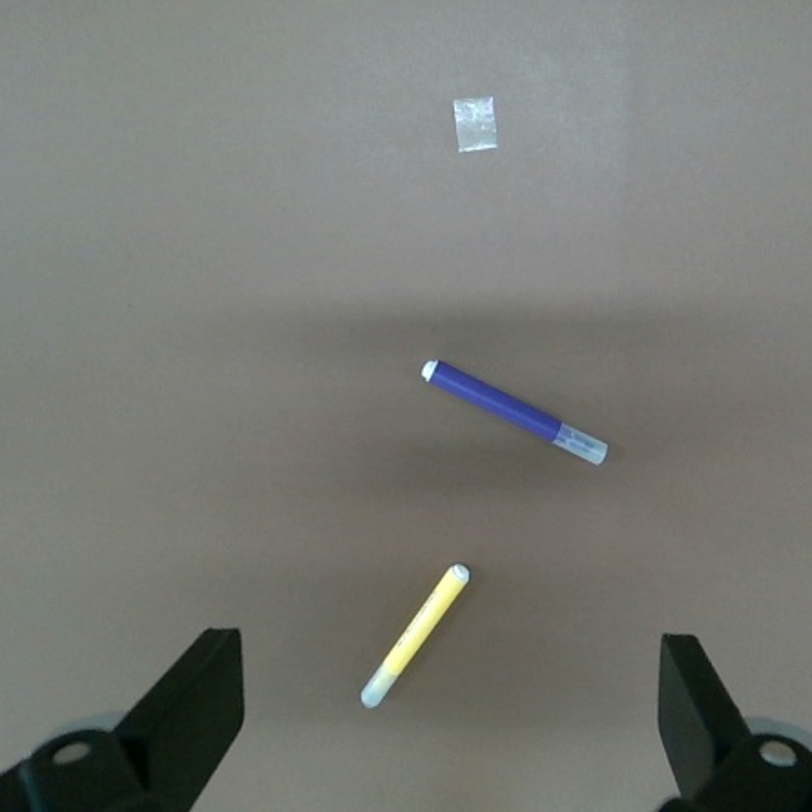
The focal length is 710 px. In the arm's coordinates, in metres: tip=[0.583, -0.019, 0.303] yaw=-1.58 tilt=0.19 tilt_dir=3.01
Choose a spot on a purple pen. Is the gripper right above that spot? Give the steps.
Purple pen: at (438, 373)
Where the gripper would land: (492, 347)
Offset right in the image: about -0.035 m
Offset up in the image: about -0.015 m
Image right, in the arm's axes = (cos(yaw), sin(yaw)) = (cos(-1.58), sin(-1.58)) = (-0.009, -1.000)
Image up, in the arm's axes = (-sin(yaw), cos(yaw)) = (1.000, -0.009)
Move = offset right * image right + offset up * image up = -0.035 * (-0.009, -1.000) + (-0.015) * (1.000, -0.009) = (-0.015, 0.035) m
Target = tip + move = (0.583, -0.019) + (-0.015, 0.035) = (0.568, 0.016) m
Length of the move = sqrt((-0.015)^2 + 0.035^2) = 0.038 m
Lined up (within 0.02 m)? 0.038 >= 0.02, so no
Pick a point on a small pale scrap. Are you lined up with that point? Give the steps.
Small pale scrap: at (475, 110)
Where the gripper would land: (492, 347)
Offset right in the image: about -0.006 m
Offset up in the image: about 0.146 m
Image right, in the arm's axes = (cos(yaw), sin(yaw)) = (cos(-1.58), sin(-1.58)) = (-0.009, -1.000)
Image up, in the arm's axes = (-sin(yaw), cos(yaw)) = (1.000, -0.009)
Move = offset right * image right + offset up * image up = -0.006 * (-0.009, -1.000) + 0.146 * (1.000, -0.009) = (0.146, 0.005) m
Target = tip + move = (0.583, -0.019) + (0.146, 0.005) = (0.729, -0.014) m
Length of the move = sqrt(0.146^2 + 0.005^2) = 0.146 m
Lined up (within 0.02 m)? 0.146 >= 0.02, so no
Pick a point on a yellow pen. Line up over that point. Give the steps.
Yellow pen: at (438, 603)
Where the gripper would land: (492, 347)
Offset right in the image: about -0.042 m
Offset up in the image: about -0.181 m
Image right, in the arm's axes = (cos(yaw), sin(yaw)) = (cos(-1.58), sin(-1.58)) = (-0.009, -1.000)
Image up, in the arm's axes = (-sin(yaw), cos(yaw)) = (1.000, -0.009)
Move = offset right * image right + offset up * image up = -0.042 * (-0.009, -1.000) + (-0.181) * (1.000, -0.009) = (-0.181, 0.044) m
Target = tip + move = (0.583, -0.019) + (-0.181, 0.044) = (0.402, 0.025) m
Length of the move = sqrt((-0.181)^2 + 0.044^2) = 0.186 m
Lined up to begin with (within 0.02 m)? 0.186 >= 0.02, so no
